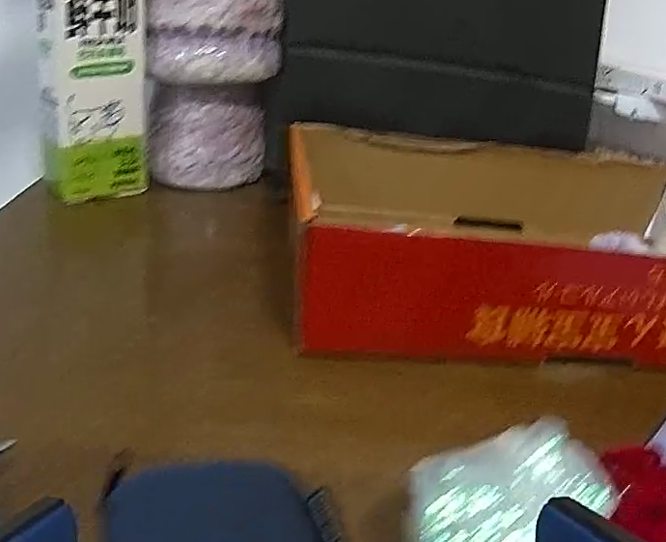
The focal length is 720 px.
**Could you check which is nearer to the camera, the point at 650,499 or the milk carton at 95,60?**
the point at 650,499

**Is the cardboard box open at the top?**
Yes, it's open.

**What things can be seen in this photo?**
There is a brown table with an open cardboard box, a green and white carton, two stacked pale pinkish bundles, a shiny iridescent item, something red and fuzzy, and dark gripper parts at the bottom edge.

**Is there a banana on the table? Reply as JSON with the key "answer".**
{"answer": "no"}

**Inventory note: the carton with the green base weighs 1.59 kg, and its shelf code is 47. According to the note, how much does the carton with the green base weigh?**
The carton with the green base weighs 1.59 kg.

